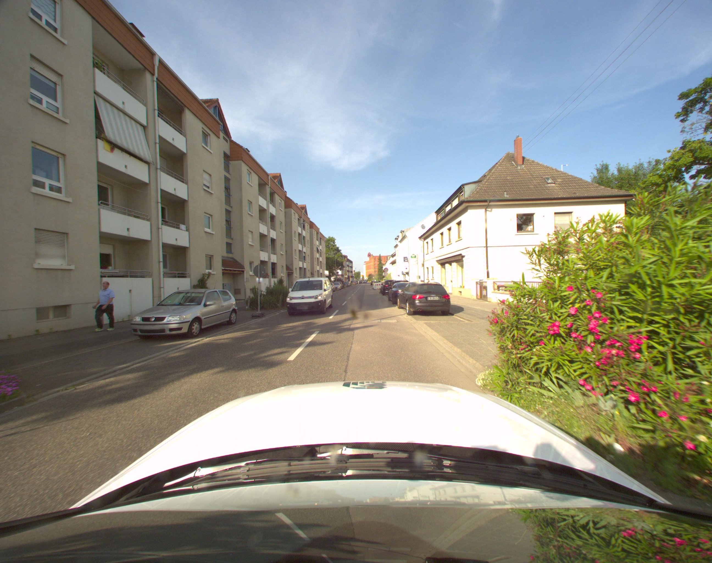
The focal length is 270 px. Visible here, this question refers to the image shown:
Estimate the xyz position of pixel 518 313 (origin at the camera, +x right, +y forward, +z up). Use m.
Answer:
(1.93, 3.27, -0.41)

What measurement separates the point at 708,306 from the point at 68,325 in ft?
49.5

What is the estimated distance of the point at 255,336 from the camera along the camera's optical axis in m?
7.89

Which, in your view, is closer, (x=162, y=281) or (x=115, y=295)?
(x=115, y=295)

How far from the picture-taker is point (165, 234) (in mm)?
14146

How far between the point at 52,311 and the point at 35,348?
3.15 metres

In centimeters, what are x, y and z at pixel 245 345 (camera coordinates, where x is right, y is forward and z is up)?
(-290, 671, -162)

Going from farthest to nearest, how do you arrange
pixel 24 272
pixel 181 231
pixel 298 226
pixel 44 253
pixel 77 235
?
pixel 298 226, pixel 181 231, pixel 77 235, pixel 44 253, pixel 24 272

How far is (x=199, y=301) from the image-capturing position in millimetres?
8491

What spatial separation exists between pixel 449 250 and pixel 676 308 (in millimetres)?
22784

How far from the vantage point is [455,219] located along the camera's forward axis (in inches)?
886

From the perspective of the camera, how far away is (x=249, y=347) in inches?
254

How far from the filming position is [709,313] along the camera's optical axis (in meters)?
2.28

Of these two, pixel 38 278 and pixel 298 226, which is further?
pixel 298 226

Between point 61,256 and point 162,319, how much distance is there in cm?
571

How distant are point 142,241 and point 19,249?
200 inches

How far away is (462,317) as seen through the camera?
1028 cm

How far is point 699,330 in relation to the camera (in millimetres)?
2263

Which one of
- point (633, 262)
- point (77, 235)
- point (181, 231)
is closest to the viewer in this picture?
point (633, 262)

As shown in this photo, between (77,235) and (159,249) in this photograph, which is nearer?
(77,235)

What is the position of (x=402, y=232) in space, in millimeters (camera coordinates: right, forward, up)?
(8287, 53762, 9370)

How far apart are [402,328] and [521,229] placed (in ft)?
52.7

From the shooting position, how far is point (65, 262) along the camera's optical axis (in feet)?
31.0
